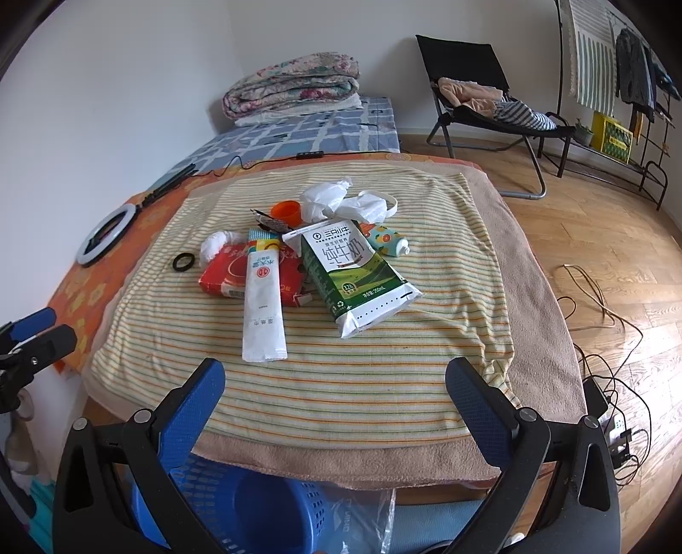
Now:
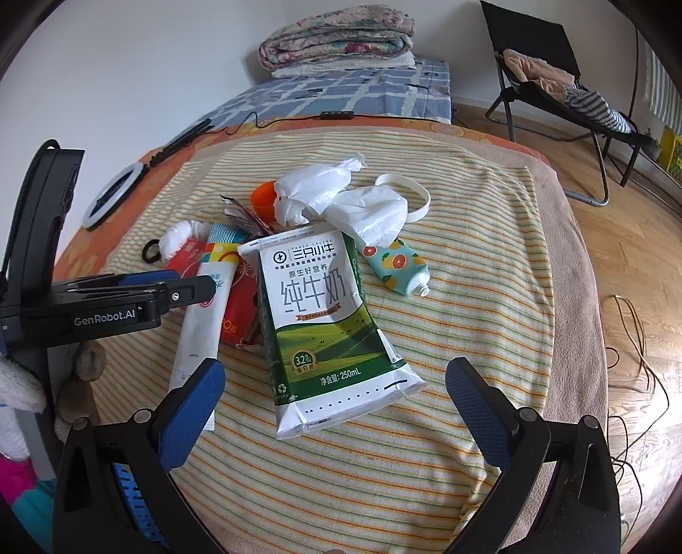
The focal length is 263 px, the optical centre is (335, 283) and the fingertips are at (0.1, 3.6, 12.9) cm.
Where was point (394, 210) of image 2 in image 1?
[380, 204]
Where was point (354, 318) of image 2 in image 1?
[372, 261]
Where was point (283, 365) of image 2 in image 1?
[338, 290]
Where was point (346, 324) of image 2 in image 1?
[368, 265]
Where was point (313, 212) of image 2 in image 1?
[329, 211]
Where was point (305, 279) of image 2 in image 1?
[336, 247]
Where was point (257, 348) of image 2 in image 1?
[307, 299]
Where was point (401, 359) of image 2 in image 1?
[405, 279]
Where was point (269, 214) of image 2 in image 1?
[292, 219]
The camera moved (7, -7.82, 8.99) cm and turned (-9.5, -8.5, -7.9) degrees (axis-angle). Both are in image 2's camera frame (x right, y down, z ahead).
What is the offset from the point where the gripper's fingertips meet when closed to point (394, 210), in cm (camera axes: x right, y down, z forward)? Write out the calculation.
In image 1: (380, 204)
Lens distortion: small
With the camera's turn undone = (380, 204) rotated by (9.5, 8.5, 7.9) degrees = (441, 160)
Parallax in y = 160 - 210 = -50 px
Pixels from centre = 160 - 283 = -123 px
Depth = (focal length * move down - pixels from centre * move ahead) / parallax = (263 * (-7.82) - (-123) * 8.99) / (-50) = (-2056.66 - (-1105.77)) / (-50) = -950.89 / (-50) = 19.0 cm
Right of the camera ≈ 4.4 cm
Down from the camera ≈ -5.5 cm
Offset = (right, down, depth) - fingertips = (4.4, -5.5, 19.0) - (0.1, 3.6, 12.9) = (4.3, -9.1, 6.1) cm
Would the fingertips close on that exact spot? no
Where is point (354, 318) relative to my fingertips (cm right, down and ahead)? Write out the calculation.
In image 1: (372, 261)
Lens distortion: small
With the camera's turn undone = (372, 261) rotated by (9.5, 8.5, 7.9) degrees = (421, 223)
Parallax in y = 223 - 318 = -95 px
Pixels from centre = 223 - 283 = -60 px
Depth = (focal length * move down - pixels from centre * move ahead) / parallax = (263 * (-7.82) - (-60) * 8.99) / (-95) = (-2056.66 - (-539.4)) / (-95) = -1517.26 / (-95) = 16.0 cm
Right of the camera = (x - centre x) * depth / focal length = (354 - 335) * 16.0 / 263 = 1.2 cm
Down from the camera = (y - centre y) * depth / focal length = (318 - 283) * 16.0 / 263 = 2.1 cm
Offset = (right, down, depth) - fingertips = (1.2, 2.1, 16.0) - (0.1, 3.6, 12.9) = (1.1, -1.5, 3.1) cm
Would the fingertips close on that exact spot? no
